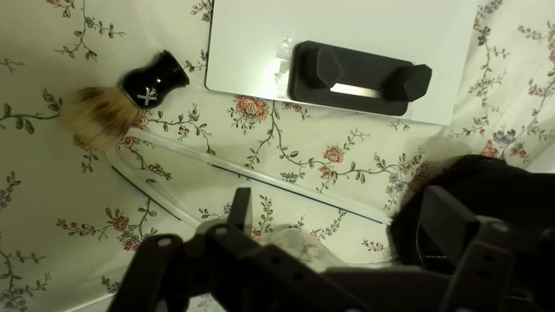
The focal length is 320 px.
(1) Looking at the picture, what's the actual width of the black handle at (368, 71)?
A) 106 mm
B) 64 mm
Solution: B)
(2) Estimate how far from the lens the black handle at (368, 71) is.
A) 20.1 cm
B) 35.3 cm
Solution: B)
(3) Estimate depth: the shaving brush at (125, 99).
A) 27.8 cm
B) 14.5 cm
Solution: A)
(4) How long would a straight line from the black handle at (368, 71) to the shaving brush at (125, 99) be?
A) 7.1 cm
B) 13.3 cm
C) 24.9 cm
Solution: C)
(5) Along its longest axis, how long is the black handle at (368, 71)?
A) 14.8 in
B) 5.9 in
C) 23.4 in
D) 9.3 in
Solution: B)
